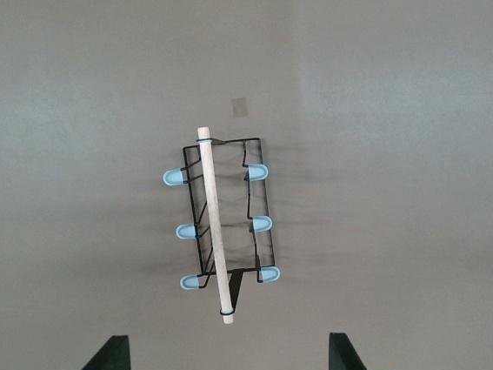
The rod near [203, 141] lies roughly 27.7 cm from the fingertips.
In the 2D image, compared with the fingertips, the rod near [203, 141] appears higher.
